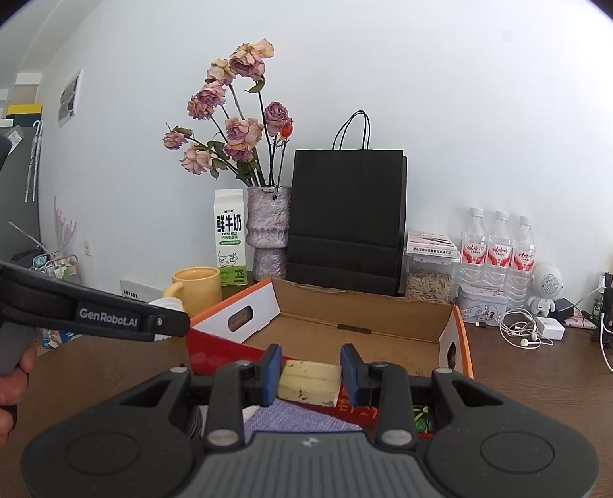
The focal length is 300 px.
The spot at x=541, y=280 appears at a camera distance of 491 mm.
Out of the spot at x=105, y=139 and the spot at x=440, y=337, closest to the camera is the spot at x=440, y=337.
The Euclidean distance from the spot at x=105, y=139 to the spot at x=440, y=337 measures 1577 mm.
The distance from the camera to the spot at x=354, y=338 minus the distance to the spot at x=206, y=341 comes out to 141 mm.
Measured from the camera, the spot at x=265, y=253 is 715 mm away.
